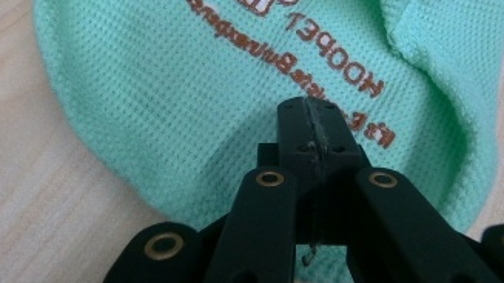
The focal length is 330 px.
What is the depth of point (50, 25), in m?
0.10
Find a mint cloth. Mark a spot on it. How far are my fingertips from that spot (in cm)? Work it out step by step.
Where the fingertips would meet: at (306, 123), depth ≈ 11.2 cm
Mint cloth: at (193, 29), depth ≈ 11.6 cm
Forward = object depth − fingertip depth = 11.6 − 11.2 = 0.4 cm
Right of the fingertips ≈ -3.9 cm
Down from the fingertips ≈ -3.2 cm
Total distance = √(forward² + right² + down²) = √(0.4² + (-3.9)² + (-3.2)²) = 5.1 cm
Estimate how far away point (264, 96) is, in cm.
9.6
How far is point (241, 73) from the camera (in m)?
0.10
